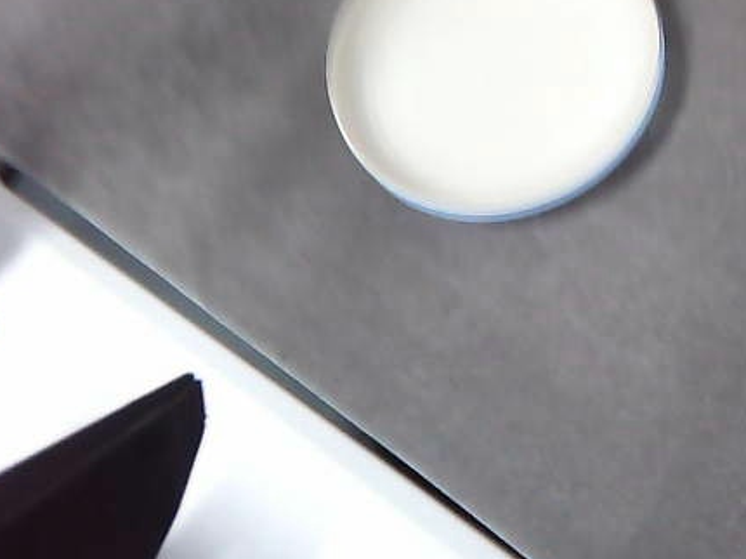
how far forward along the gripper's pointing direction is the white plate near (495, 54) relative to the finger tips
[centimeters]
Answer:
39.3
